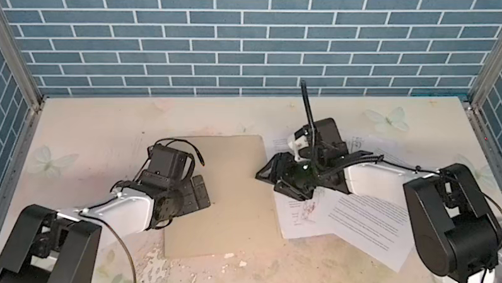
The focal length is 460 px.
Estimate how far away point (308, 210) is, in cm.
101.7
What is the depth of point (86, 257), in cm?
51.2
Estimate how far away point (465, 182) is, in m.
0.616
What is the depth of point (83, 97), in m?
1.263
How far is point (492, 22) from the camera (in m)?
1.100
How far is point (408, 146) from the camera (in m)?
1.159
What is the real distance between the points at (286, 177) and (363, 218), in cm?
21.5
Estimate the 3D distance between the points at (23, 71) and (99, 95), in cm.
19.6
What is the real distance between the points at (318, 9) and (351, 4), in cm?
7.5
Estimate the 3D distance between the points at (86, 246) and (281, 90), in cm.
85.2
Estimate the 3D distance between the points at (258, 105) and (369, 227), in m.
0.437
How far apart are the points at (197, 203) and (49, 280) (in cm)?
43.1
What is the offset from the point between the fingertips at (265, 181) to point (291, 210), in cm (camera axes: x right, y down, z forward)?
5.5, 6.2, -1.3
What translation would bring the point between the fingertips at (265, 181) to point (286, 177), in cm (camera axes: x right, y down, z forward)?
3.5, -1.7, -10.0
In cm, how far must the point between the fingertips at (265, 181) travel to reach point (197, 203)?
19.7
